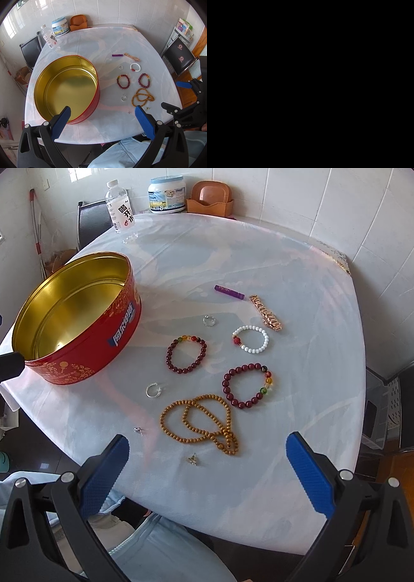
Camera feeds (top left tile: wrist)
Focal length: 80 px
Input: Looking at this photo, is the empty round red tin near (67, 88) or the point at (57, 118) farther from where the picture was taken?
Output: the empty round red tin near (67, 88)
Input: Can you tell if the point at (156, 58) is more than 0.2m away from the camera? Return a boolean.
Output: true
